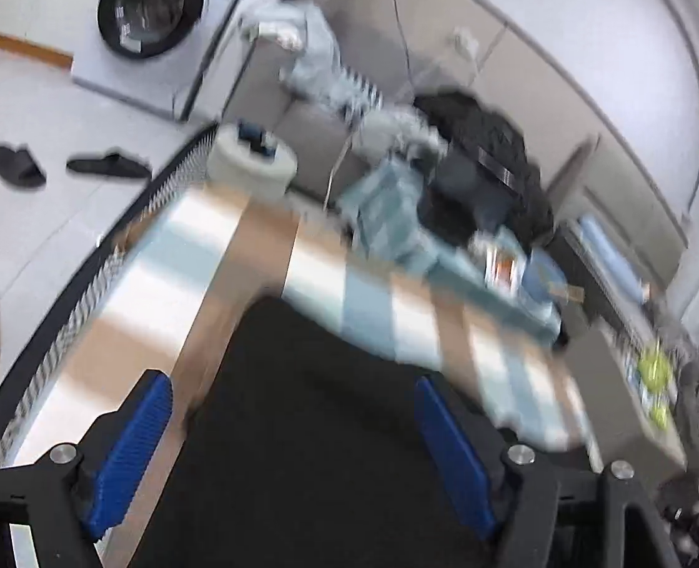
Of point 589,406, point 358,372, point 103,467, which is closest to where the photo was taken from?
point 103,467

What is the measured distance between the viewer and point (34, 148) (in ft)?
3.026

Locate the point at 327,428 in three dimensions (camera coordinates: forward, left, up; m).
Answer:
(0.286, 0.015, -0.113)

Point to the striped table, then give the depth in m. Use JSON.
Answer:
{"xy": [205, 230], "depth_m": 0.382}

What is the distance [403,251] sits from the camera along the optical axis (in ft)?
3.187

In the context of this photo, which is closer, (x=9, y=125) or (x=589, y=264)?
(x=9, y=125)

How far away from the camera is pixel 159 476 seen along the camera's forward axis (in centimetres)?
20.0

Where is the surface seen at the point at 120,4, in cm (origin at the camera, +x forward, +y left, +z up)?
(110.5, 93.4, 122.8)

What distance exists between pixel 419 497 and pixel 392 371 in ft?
0.442

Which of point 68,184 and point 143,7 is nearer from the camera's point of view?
point 68,184

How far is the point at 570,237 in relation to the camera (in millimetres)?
2448

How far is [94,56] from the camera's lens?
1.231 m

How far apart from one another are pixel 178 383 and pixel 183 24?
5.035 ft

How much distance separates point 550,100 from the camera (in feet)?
7.311

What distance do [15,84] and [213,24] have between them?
975 millimetres

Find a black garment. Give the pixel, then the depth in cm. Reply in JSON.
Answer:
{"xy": [305, 443], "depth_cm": 26.6}

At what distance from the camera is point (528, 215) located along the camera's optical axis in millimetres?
1542

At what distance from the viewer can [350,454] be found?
279mm

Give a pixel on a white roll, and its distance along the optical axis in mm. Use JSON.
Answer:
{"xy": [251, 159], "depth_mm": 1156}

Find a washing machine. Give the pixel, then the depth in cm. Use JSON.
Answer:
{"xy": [160, 12], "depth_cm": 117.2}

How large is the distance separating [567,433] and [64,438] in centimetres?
66.0
